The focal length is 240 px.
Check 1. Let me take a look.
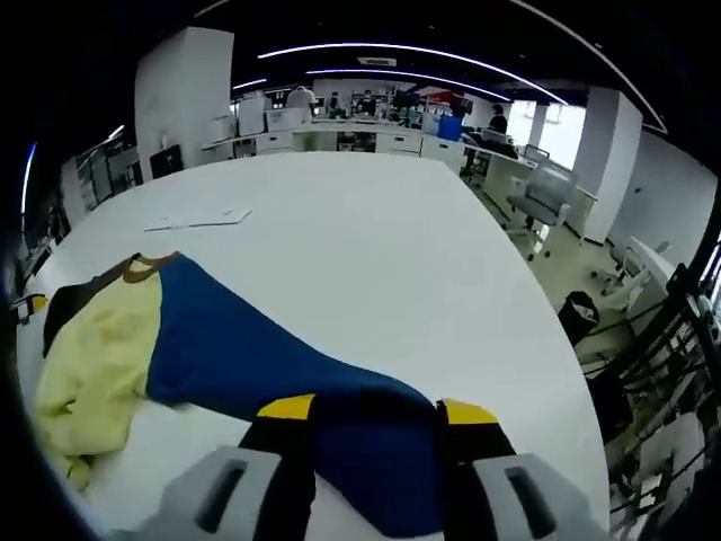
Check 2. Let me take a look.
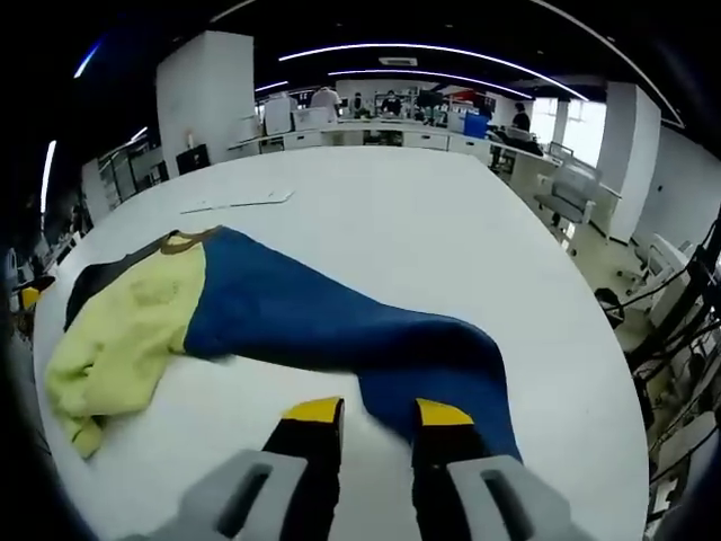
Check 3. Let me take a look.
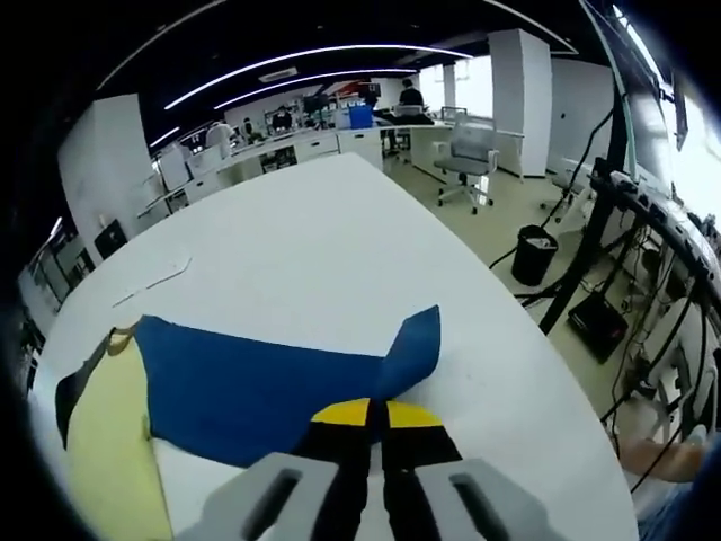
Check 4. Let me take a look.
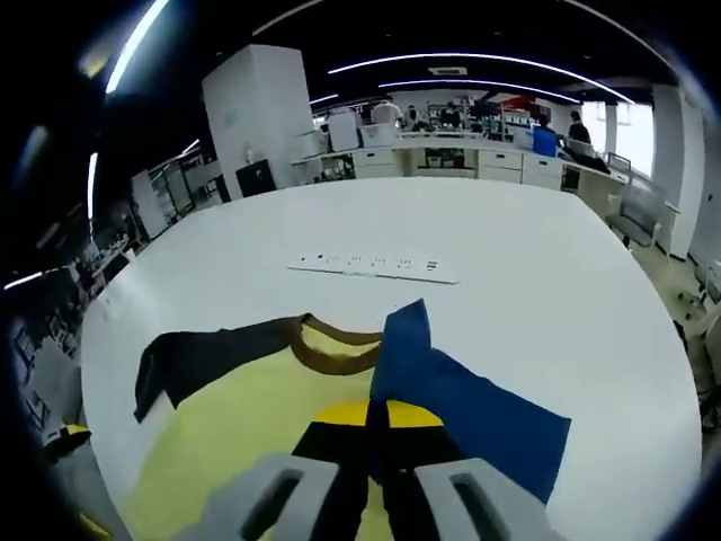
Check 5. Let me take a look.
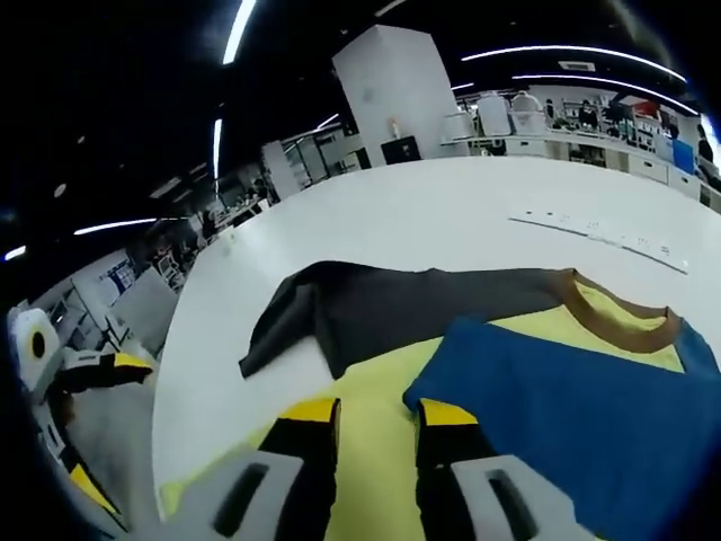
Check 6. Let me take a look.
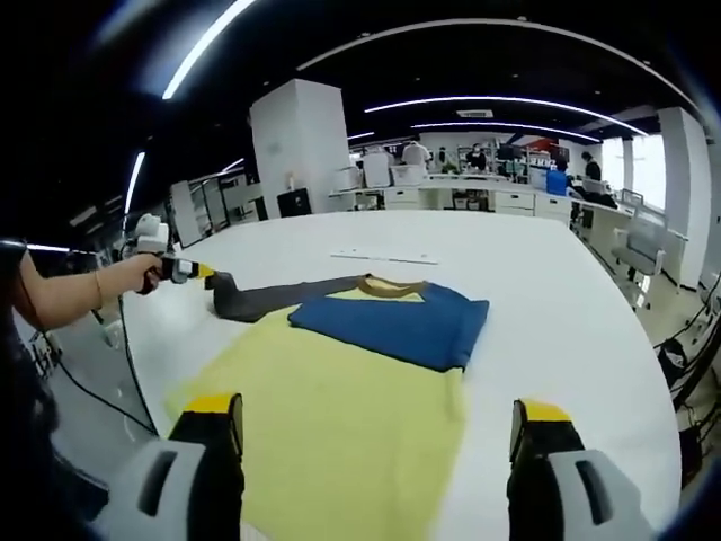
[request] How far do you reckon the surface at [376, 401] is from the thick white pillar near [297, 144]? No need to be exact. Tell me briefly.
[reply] Straight line: 129 in.
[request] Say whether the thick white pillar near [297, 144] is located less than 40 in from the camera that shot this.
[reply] No
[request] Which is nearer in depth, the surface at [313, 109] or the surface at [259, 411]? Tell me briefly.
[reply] The closer one is the surface at [259, 411].
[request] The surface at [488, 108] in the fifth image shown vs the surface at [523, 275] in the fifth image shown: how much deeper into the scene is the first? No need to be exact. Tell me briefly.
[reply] I'd say 51 in.
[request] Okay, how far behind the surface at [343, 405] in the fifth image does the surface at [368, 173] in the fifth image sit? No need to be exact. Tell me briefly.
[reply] Approximately 36 in.
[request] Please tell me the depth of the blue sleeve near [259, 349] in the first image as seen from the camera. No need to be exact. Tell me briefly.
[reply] Its depth is about 6 in.
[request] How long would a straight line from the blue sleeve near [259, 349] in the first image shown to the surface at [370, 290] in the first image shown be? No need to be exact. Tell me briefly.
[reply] Straight line: 5 in.
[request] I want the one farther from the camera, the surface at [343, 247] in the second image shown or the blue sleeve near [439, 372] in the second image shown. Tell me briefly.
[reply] The surface at [343, 247] in the second image shown is farther.
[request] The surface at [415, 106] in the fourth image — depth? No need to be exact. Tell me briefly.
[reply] Somewhere near 158 in.
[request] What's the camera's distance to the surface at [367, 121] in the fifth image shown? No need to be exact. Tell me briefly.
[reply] It's about 99 in away.
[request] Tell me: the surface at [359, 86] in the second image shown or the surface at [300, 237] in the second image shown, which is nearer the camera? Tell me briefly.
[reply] That would be the surface at [300, 237] in the second image shown.
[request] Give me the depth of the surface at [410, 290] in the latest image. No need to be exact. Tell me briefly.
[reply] 16 in from the camera.
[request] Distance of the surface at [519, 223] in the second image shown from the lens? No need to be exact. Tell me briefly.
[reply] I'd estimate 12 in.
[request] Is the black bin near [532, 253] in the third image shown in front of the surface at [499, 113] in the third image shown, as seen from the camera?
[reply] Yes
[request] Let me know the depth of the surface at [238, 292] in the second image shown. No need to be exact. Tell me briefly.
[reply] I'd estimate 7 in.
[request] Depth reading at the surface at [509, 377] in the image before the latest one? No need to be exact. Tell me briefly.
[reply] That's 5 in.
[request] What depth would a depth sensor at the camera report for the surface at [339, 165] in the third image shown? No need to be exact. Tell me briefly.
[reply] Looks like 27 in.
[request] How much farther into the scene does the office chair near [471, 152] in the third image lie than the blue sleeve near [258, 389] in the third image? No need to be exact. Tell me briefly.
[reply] The office chair near [471, 152] in the third image is farther by 68 in.
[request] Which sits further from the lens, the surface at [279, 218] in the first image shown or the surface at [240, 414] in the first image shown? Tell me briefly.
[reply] The surface at [279, 218] in the first image shown, I'd say.
